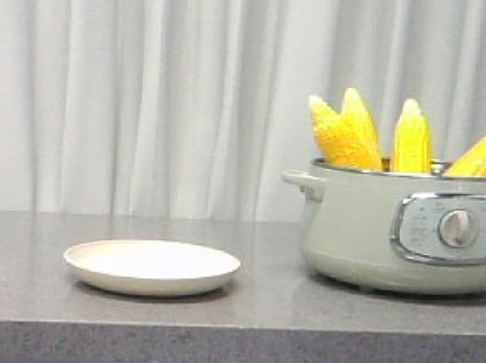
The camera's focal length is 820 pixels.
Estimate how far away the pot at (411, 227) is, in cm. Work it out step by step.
Physical size ~ 12.4 cm
Edge pixels: (410, 291), (413, 174)
Size in pixels = sqrt((413 - 410)**2 + (291 - 174)**2) = 117 px
Depth = focal length * physical size / size in pixels = 820 * 12.4 / 117 = 86.9 cm
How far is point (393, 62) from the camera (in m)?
1.31
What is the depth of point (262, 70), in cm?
133.3
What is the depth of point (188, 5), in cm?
130.1
